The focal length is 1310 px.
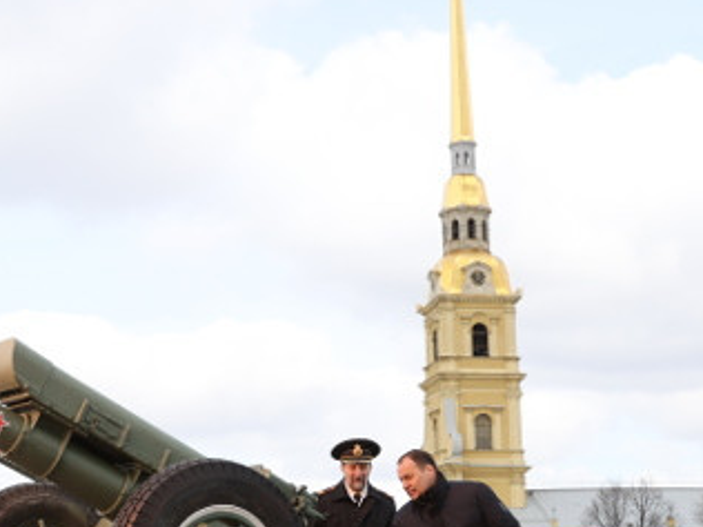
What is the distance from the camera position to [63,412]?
649 centimetres

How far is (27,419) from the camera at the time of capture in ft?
21.5

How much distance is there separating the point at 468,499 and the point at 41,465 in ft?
7.15

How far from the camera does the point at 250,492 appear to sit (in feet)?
19.2

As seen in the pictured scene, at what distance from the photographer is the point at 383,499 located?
6987 millimetres

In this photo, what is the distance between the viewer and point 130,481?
684 centimetres

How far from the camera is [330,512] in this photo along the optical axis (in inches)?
277

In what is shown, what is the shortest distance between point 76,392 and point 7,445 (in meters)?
0.46

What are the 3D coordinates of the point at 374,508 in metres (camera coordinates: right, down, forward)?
(0.12, 1.30, 6.93)

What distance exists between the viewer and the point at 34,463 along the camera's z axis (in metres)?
6.59

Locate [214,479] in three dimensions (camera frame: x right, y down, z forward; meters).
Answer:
(-0.61, 0.96, 5.74)

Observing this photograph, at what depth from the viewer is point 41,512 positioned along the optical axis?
7.49 meters

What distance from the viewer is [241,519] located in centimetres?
581

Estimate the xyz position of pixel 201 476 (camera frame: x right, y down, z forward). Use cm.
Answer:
(-66, 94, 571)
